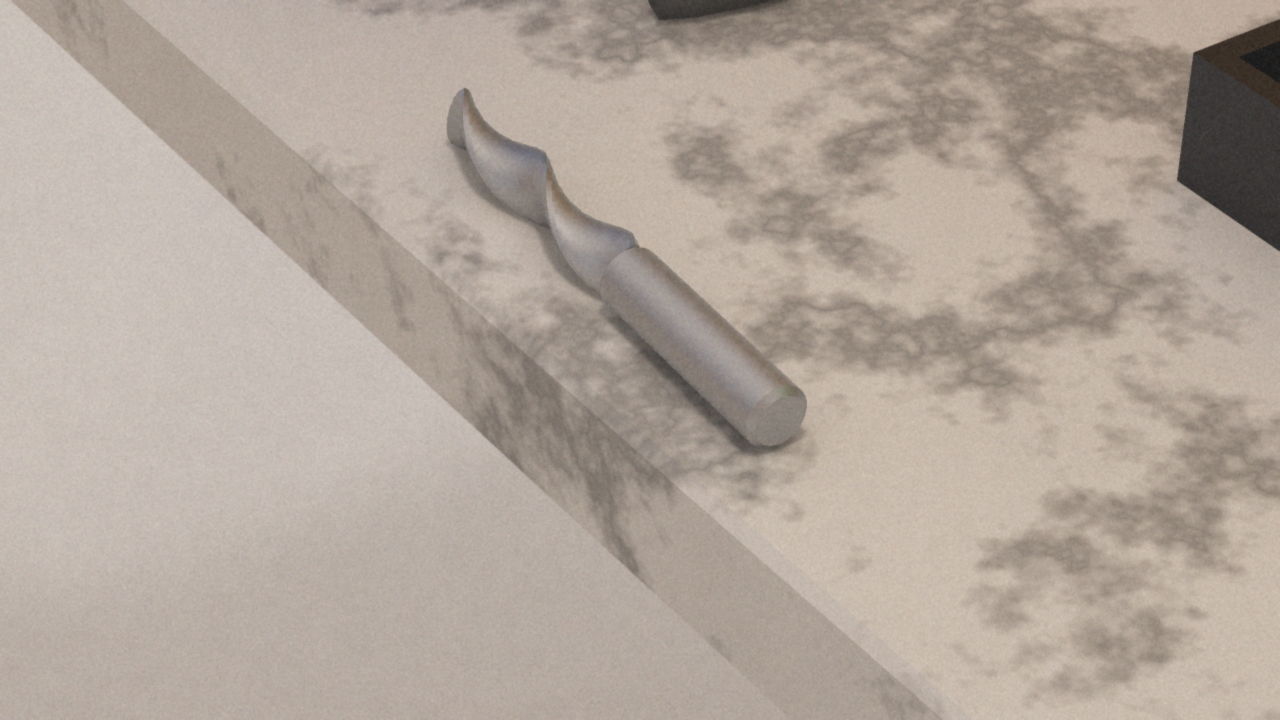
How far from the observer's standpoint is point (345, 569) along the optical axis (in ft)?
4.954

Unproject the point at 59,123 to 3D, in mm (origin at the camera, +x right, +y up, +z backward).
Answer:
(-331, 135, -1819)

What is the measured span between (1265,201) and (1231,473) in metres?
0.065

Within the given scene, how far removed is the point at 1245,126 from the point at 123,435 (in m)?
1.122

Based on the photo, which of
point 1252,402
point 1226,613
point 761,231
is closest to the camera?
point 1226,613

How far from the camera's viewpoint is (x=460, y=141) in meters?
0.553

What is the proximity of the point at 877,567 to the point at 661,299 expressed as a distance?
62 millimetres

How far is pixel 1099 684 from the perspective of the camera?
1.471ft

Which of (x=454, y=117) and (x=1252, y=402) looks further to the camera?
(x=454, y=117)

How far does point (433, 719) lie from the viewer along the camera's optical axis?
142.9 centimetres

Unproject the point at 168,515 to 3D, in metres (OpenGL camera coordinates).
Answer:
(-0.228, -0.075, -1.541)

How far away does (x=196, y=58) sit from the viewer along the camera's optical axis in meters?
0.583

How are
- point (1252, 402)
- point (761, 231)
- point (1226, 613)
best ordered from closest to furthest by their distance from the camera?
point (1226, 613), point (1252, 402), point (761, 231)

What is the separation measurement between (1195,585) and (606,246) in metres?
0.114

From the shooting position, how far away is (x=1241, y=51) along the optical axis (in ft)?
1.755

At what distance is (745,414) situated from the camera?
484 millimetres

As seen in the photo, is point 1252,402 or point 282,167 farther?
point 282,167

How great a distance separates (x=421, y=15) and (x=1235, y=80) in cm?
15.4

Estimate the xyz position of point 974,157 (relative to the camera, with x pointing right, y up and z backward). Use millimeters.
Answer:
(58, 35, -556)

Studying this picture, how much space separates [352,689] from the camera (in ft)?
4.737

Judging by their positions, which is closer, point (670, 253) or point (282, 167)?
point (670, 253)

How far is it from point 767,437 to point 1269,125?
0.105 meters

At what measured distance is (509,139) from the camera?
54.6 centimetres
